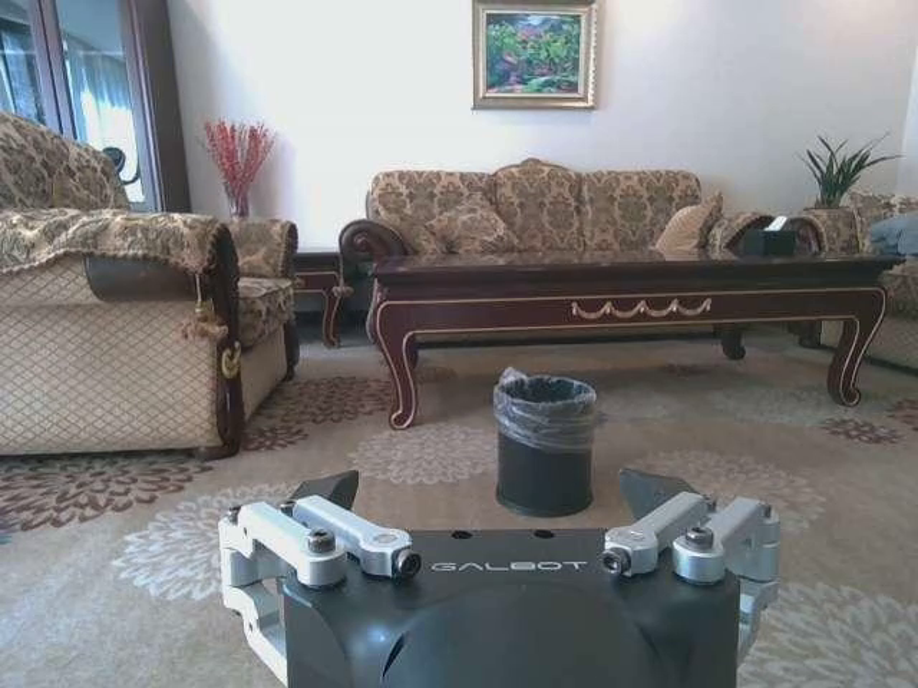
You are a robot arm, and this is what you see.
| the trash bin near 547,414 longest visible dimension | 33.9 cm. |
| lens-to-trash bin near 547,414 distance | 118.4 cm. |
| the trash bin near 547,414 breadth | 20.5 cm. |
